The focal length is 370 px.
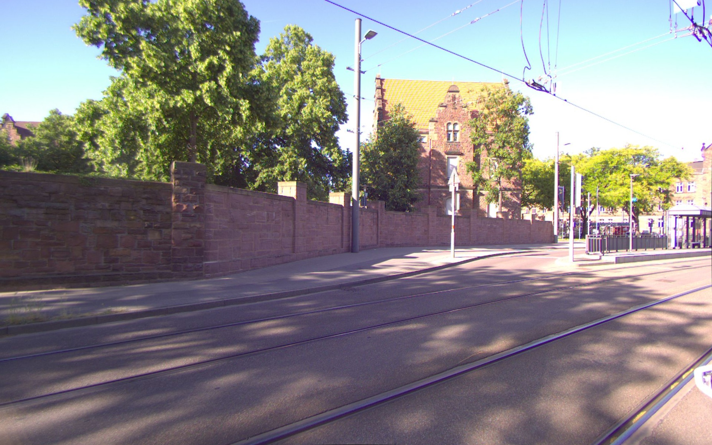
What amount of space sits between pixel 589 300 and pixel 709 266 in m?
11.7

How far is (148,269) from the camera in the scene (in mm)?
8488

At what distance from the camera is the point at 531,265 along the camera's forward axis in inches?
553

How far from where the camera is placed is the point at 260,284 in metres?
8.18

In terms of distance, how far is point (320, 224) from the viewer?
587 inches

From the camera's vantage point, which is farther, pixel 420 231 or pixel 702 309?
pixel 420 231

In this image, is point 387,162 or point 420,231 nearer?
point 420,231

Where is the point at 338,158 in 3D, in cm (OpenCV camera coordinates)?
(-184, -561, 3224)

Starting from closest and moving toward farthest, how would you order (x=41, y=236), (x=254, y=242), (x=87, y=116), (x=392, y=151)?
(x=41, y=236) → (x=254, y=242) → (x=87, y=116) → (x=392, y=151)

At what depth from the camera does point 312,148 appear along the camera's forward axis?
34149 millimetres

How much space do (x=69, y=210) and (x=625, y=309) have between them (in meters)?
11.4

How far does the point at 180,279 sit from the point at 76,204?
8.50 feet

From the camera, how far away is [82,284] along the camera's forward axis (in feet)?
25.5

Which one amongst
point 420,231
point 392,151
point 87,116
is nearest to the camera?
point 87,116

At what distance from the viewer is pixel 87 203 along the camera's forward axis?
311 inches

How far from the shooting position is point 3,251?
715cm

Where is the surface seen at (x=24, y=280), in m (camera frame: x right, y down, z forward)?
(-6.66, 1.07, 7.27)

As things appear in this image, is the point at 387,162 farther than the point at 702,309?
Yes

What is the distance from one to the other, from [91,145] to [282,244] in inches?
457

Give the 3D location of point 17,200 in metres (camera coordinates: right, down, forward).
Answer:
(-6.78, -0.47, 7.25)

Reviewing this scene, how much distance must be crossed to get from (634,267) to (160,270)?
16.4 metres

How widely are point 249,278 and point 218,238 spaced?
1.57 meters

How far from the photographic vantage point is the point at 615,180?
47259mm
